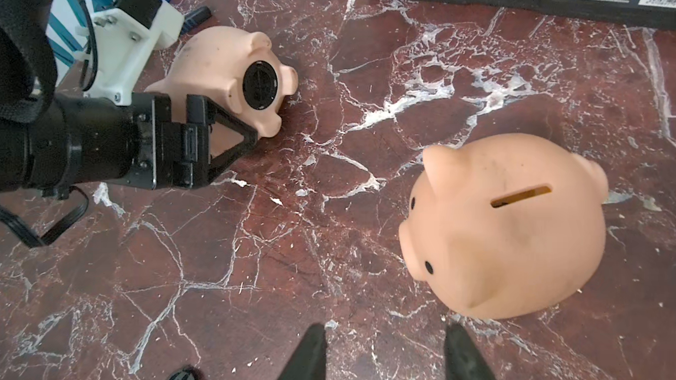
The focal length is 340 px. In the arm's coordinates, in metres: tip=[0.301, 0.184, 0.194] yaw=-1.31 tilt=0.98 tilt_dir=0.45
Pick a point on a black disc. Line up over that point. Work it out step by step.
Black disc: at (261, 75)
Going straight down, the gripper lands at: (449, 342)
Offset right in the picture ≈ -0.154 m
Offset up in the picture ≈ 0.207 m
Picture right, in the arm's axes = (cos(yaw), sin(yaw)) = (cos(-1.31), sin(-1.31)) = (0.258, -0.966)
Picture up, in the arm's axes = (-sin(yaw), cos(yaw)) = (0.966, 0.258)
Move = offset right × picture right + offset up × picture up = -0.154 × (0.258, -0.966) + 0.207 × (0.966, 0.258) = (0.160, 0.202) m
Target = tip + move = (0.301, 0.184) + (0.160, 0.202) = (0.461, 0.386) m
Distance to move = √(0.160² + 0.202²) = 0.258 m
Lined up before the move (within 0.02 m)? 0.258 ≥ 0.02, so no
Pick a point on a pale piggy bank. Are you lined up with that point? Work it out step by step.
Pale piggy bank: at (503, 228)
Going straight down, the gripper lands at: (449, 342)
Offset right in the picture ≈ 0.041 m
Offset up in the picture ≈ 0.048 m
Picture right, in the arm's axes = (cos(yaw), sin(yaw)) = (cos(-1.31), sin(-1.31)) = (0.258, -0.966)
Picture up, in the arm's axes = (-sin(yaw), cos(yaw)) = (0.966, 0.258)
Move = offset right × picture right + offset up × picture up = 0.041 × (0.258, -0.966) + 0.048 × (0.966, 0.258) = (0.057, -0.027) m
Target = tip + move = (0.301, 0.184) + (0.057, -0.027) = (0.358, 0.157) m
Distance to move = √(0.057² + (-0.027)²) = 0.063 m
Lined up (within 0.02 m)? 0.063 ≥ 0.02, so no
